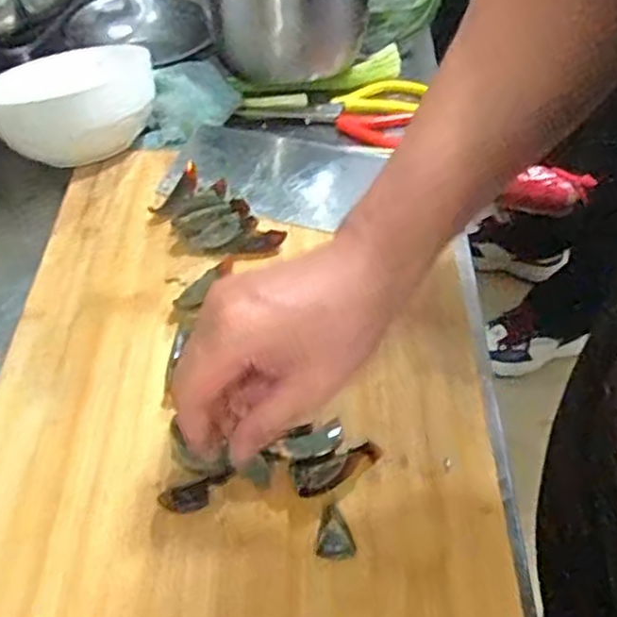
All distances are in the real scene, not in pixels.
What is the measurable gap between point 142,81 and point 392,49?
11.01 inches

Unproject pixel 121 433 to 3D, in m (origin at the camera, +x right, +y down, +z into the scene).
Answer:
(-0.117, 0.078, 0.436)

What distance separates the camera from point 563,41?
1.181 feet

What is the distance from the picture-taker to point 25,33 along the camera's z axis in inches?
28.51

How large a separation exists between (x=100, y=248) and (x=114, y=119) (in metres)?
0.118

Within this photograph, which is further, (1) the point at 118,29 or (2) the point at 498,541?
(1) the point at 118,29

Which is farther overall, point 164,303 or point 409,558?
point 164,303

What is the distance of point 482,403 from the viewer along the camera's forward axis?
18.04 inches

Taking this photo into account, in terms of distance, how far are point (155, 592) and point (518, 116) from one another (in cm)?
30.8

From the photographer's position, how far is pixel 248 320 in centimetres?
32.9

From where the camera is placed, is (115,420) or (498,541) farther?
(115,420)

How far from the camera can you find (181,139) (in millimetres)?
647

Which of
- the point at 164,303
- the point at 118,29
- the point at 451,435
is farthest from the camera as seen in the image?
the point at 118,29

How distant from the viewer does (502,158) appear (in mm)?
360

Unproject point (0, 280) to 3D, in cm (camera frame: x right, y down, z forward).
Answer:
(-27.7, -2.5, 62.4)

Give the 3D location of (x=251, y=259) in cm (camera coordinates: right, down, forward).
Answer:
(-4.3, -3.6, 53.0)

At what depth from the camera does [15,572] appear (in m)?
0.373

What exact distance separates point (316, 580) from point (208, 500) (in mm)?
75

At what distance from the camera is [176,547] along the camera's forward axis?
0.378 m

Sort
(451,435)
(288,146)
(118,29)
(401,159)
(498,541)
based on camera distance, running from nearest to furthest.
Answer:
(401,159) < (498,541) < (451,435) < (288,146) < (118,29)

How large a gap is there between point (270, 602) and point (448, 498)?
0.397 ft

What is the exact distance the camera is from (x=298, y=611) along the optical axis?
0.361 m

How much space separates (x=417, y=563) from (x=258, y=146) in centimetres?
40.1
